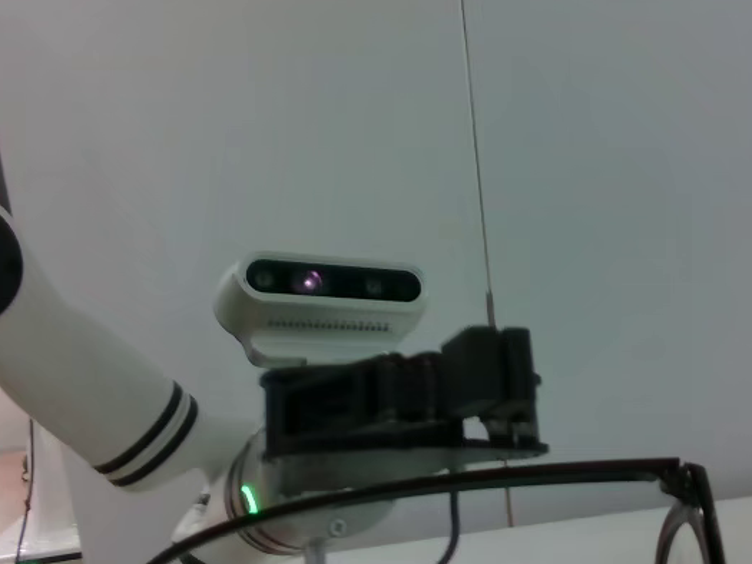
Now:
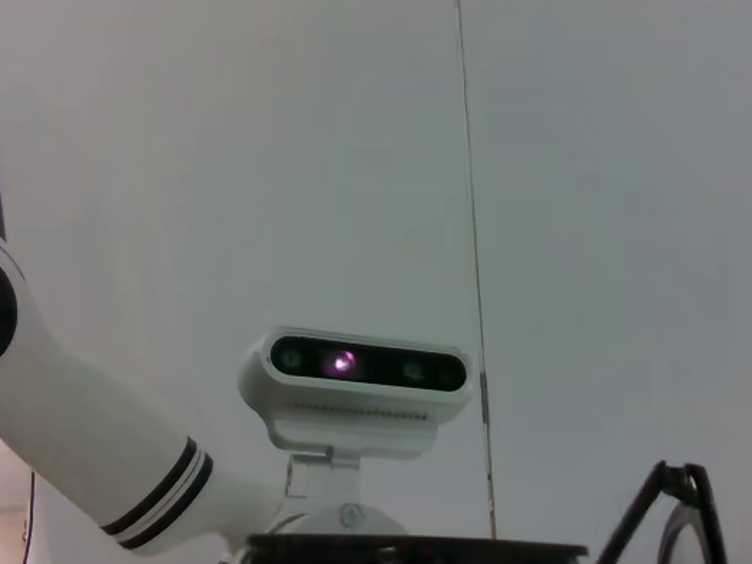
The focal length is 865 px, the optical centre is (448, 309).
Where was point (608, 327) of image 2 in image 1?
[609, 243]
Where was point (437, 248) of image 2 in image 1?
[438, 170]
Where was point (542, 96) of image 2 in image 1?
[538, 11]
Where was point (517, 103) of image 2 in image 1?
[514, 19]
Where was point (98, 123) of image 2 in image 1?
[89, 54]
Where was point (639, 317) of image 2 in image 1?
[640, 232]
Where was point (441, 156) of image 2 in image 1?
[439, 77]
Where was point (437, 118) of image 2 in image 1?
[433, 37]
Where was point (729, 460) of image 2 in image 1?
[729, 368]
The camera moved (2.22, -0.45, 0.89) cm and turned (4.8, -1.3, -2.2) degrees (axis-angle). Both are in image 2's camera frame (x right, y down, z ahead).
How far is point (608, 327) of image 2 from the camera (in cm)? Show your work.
Same point in image 1: (609, 243)
Lens distortion: small
Without the rotation = (609, 243) rotated by (-4.8, 1.3, 2.2) degrees = (630, 322)
Disparity in x = 630 - 608 = 22 px
Pixels from centre = 630 - 448 = 182 px
Depth = (focal length · move right - pixels from centre · move ahead) / disparity = (865 · 2.22 - 182 · 0.89) / 22 = (1920.3 - 161.98) / 22 = 1758.32 / 22 = 79.9 cm
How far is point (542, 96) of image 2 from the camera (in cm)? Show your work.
Same point in image 1: (538, 11)
Lens distortion: small
Without the rotation = (538, 11) rotated by (-4.8, 1.3, 2.2) degrees = (565, 93)
Disparity in x = 565 - 542 = 23 px
Pixels from centre = 565 - 448 = 117 px
Depth = (focal length · move right - pixels from centre · move ahead) / disparity = (865 · 2.22 - 117 · 0.89) / 23 = (1920.3 - 104.13) / 23 = 1816.17 / 23 = 79.0 cm
